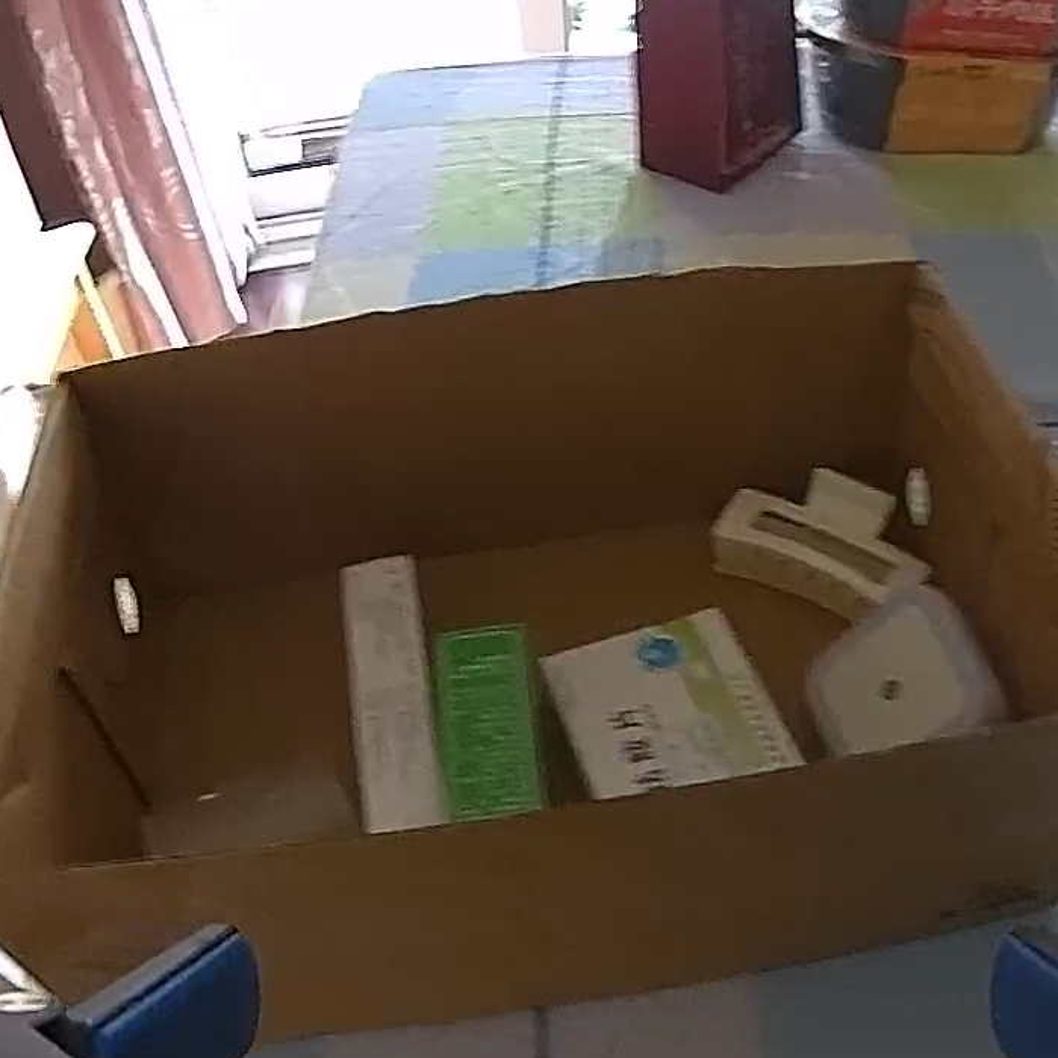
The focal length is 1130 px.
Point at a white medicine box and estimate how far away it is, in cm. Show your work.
Location: (669, 706)
Edges: (570, 740), (760, 684)
Apparent size = sqrt((760 - 570)^2 + (740 - 684)^2) = 198 px
True size ≈ 7.0 cm
Distance from the camera = focal length * true size / apparent size = 1130 * 7.0 / 198 = 39.9 cm
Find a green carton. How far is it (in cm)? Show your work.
Location: (485, 721)
Edges: (435, 730), (542, 716)
Apparent size = sqrt((542 - 435)^2 + (730 - 716)^2) = 108 px
True size ≈ 3.4 cm
Distance from the camera = focal length * true size / apparent size = 1130 * 3.4 / 108 = 35.6 cm
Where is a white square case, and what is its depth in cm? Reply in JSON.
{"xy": [901, 683], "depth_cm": 37.9}
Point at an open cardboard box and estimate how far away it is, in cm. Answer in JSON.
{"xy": [560, 910], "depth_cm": 29.7}
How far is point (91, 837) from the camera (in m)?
0.34
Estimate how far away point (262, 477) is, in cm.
41.9
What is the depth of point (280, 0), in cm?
163.0
